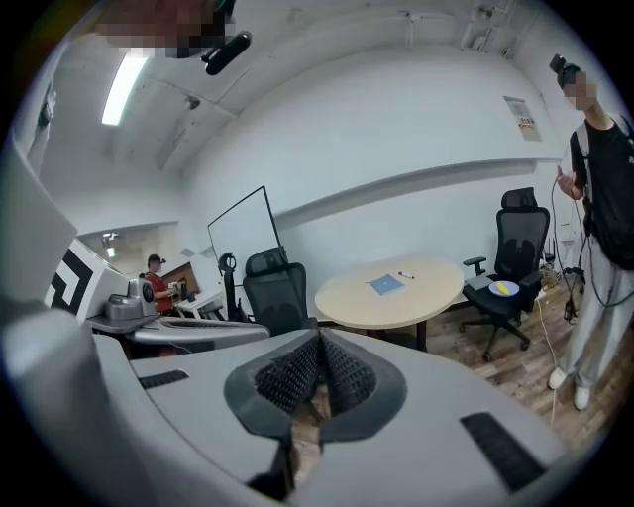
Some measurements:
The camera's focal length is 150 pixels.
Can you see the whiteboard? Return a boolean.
True
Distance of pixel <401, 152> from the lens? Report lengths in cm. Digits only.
113
